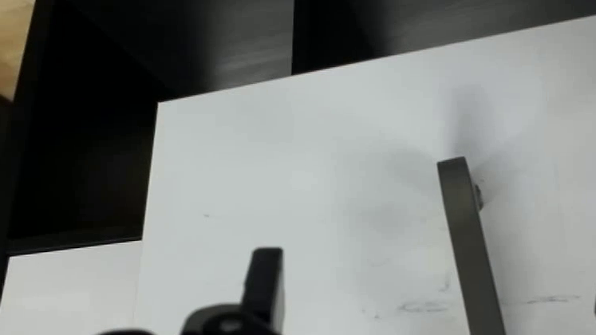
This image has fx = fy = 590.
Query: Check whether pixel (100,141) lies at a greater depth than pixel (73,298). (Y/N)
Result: Y.
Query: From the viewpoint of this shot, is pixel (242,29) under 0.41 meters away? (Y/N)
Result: N.
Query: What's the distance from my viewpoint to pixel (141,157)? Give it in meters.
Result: 0.887
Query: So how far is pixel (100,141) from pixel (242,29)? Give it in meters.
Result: 0.249
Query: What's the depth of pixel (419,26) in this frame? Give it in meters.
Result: 0.830
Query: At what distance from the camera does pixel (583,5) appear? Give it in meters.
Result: 0.782
